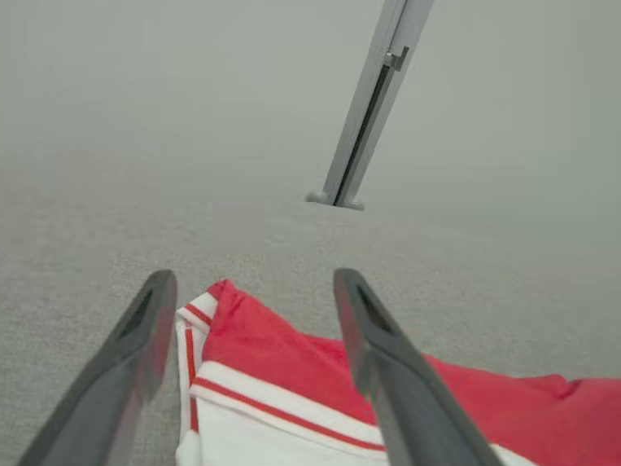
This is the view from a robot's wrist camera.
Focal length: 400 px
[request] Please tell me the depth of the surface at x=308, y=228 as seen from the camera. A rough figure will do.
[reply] Around 36 centimeters.
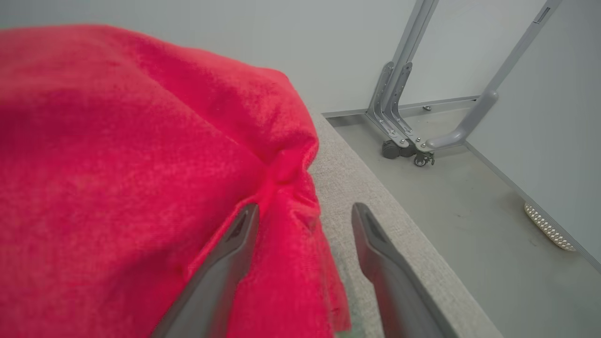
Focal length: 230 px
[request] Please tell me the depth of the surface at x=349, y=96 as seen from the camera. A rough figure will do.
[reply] Around 77 centimeters.
